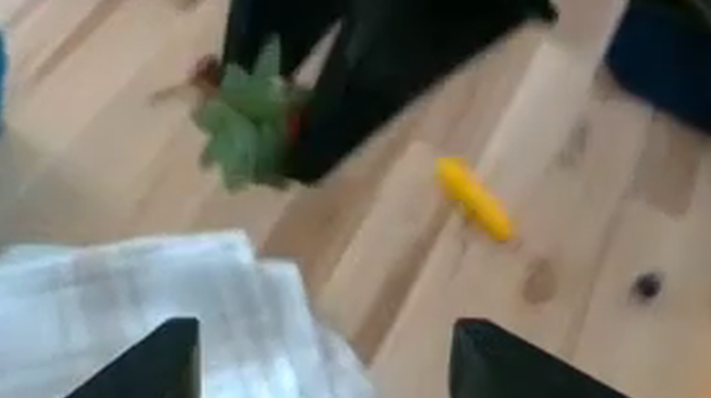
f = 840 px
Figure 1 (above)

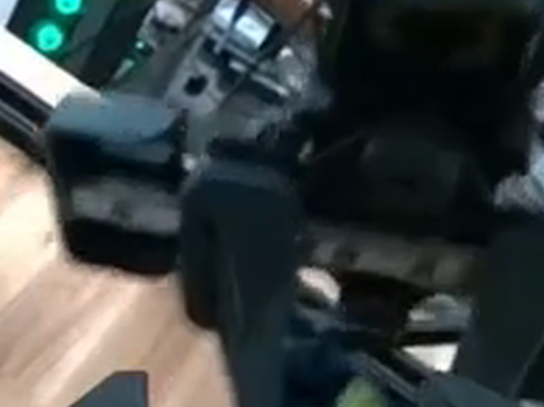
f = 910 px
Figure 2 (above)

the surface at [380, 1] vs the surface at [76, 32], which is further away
surface at [76, 32]

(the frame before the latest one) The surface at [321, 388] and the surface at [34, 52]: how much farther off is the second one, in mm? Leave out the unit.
122

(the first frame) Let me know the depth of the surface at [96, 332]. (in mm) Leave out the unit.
406

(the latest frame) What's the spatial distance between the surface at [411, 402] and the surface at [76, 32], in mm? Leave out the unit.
1517

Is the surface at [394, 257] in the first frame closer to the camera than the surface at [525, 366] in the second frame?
Nope.

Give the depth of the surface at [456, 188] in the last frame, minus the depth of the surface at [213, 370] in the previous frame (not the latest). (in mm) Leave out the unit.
-191

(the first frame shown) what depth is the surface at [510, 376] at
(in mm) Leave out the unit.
90

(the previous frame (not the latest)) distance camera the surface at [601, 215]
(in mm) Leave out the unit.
554

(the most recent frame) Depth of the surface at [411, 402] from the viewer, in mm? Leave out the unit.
890

